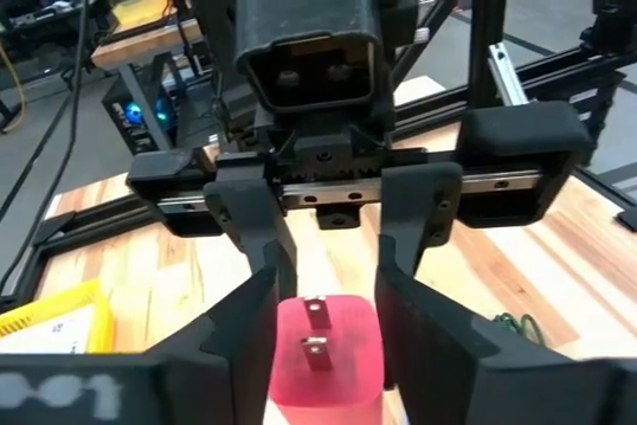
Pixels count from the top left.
| viewer distance to the yellow bin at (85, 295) (m) | 0.443 |
| the yellow bin lateral displacement from the fingertips (m) | left: 0.254 |
| wrist-cam vertical offset from the gripper's centerline to the yellow bin (m) | down: 0.182 |
